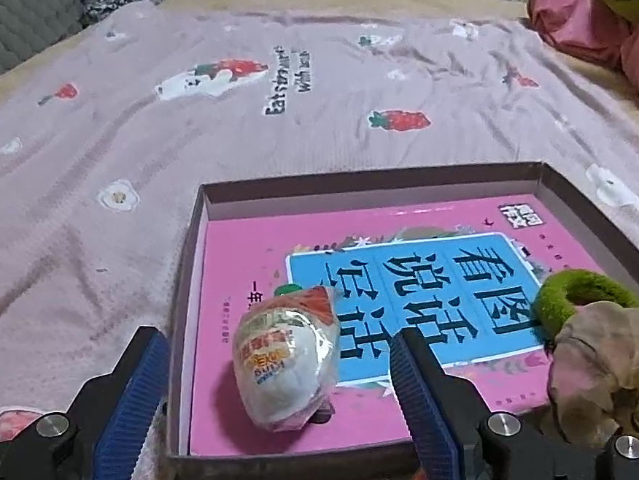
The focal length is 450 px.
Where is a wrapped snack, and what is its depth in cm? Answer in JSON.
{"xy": [287, 364], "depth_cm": 17.7}
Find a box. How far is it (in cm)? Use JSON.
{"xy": [437, 173], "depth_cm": 35.3}
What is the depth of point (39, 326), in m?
0.26
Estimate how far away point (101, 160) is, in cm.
41.4
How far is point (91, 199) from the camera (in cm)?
35.5
